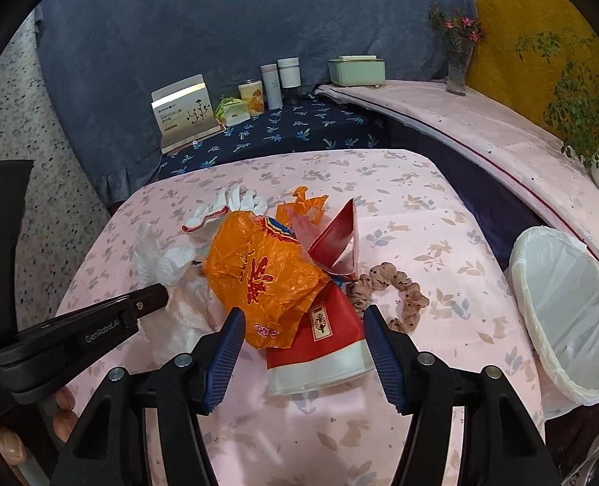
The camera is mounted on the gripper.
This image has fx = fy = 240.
Question: Which is the more distant of the beige spotted scrunchie at (389, 294) and the red-and-white paper cup at (322, 341)?
Answer: The beige spotted scrunchie

Question: How far do you reckon the towel at (161, 263) is from the beige spotted scrunchie at (389, 294)?
Answer: 200 mm

Question: For my depth test, please say which of the point at (353, 154) and the orange bag at (260, 274) is the farther object.
Answer: The point at (353, 154)

Question: how far apart the point at (218, 172) and the orange bag at (260, 274)
Answer: 355 mm

